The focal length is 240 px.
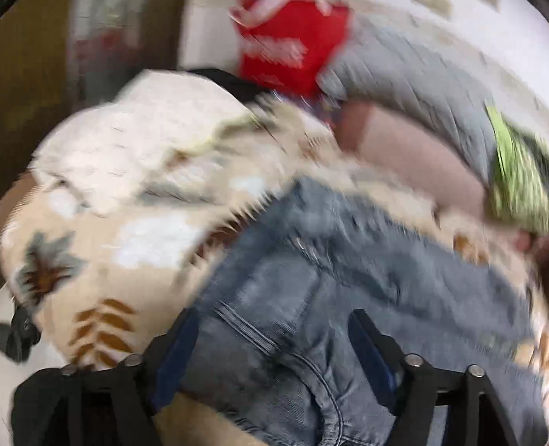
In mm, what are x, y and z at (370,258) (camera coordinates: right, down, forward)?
(110, 39, 256)

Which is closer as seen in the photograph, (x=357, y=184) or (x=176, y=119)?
(x=176, y=119)

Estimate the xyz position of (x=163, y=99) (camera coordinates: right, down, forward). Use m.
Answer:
(-0.232, -0.269, 0.424)

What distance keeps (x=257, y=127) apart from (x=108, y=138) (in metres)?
0.363

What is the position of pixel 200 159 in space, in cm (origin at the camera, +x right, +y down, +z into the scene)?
(-12.8, -11.3, 39.6)

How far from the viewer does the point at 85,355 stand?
130 millimetres

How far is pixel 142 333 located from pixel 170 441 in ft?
0.305

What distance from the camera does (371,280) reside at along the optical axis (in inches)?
9.60

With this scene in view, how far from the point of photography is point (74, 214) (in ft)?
0.764

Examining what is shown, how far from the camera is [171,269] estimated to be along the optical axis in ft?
0.699

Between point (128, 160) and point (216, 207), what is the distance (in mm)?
182

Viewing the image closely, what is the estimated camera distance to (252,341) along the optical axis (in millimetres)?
164

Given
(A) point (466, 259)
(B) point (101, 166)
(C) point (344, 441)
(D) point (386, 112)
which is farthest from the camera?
(D) point (386, 112)

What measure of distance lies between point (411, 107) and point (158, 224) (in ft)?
2.162

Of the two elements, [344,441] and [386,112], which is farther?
[386,112]

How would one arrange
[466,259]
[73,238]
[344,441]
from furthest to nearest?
[466,259], [73,238], [344,441]

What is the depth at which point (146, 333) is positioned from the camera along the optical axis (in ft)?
0.528

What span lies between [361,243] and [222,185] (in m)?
0.183

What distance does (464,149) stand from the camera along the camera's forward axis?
0.494 metres

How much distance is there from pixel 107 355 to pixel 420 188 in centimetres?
74.3

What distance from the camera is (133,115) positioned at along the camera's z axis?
14.28 inches

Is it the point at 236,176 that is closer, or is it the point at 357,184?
the point at 236,176

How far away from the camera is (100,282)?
18.0cm
